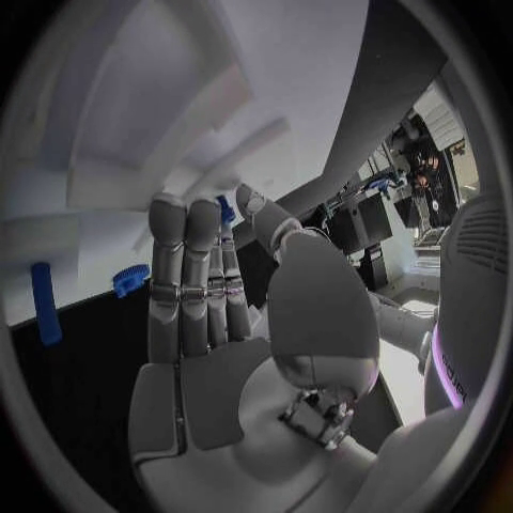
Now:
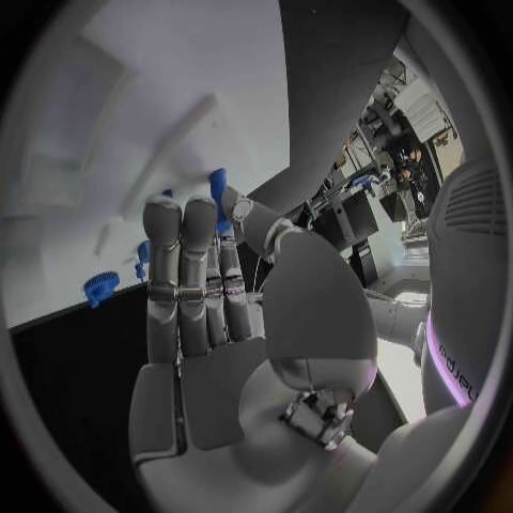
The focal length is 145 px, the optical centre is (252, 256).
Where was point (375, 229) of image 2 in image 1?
[389, 233]
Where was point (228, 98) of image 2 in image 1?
[297, 120]
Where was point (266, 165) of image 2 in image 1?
[305, 173]
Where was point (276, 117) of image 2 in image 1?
[326, 137]
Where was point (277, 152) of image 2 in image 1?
[316, 163]
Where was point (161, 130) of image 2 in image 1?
[235, 140]
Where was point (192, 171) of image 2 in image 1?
[247, 177]
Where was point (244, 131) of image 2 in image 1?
[298, 148]
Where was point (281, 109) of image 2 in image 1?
[332, 131]
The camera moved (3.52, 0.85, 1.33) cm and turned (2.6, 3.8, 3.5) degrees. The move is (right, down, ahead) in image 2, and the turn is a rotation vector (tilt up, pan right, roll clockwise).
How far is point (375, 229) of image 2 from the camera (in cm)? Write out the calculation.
Match in image 1: (389, 233)
Lens distortion: too large to triangulate
Depth ≈ 84.4 cm
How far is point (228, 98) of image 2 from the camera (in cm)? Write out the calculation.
Match in image 1: (297, 120)
Lens distortion: too large to triangulate
Depth ≈ 6.9 cm
